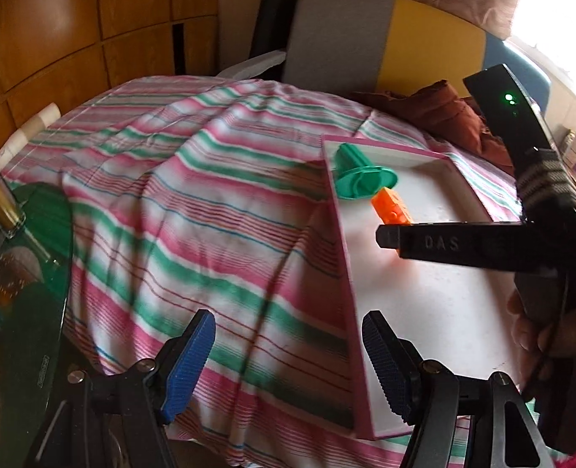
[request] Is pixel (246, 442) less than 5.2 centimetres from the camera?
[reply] No
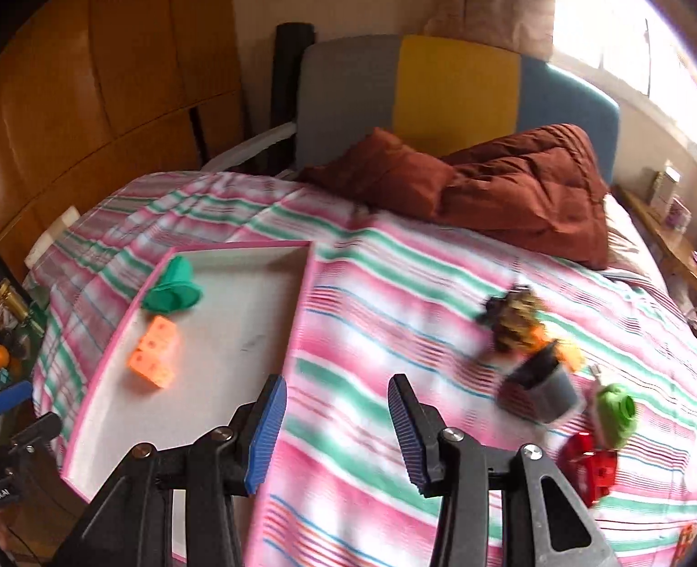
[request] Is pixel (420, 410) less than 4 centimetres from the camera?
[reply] No
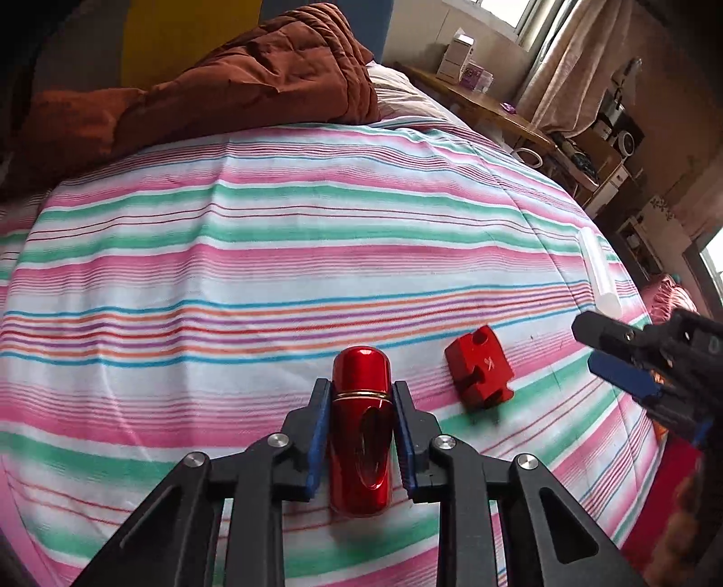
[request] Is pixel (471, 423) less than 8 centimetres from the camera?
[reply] No
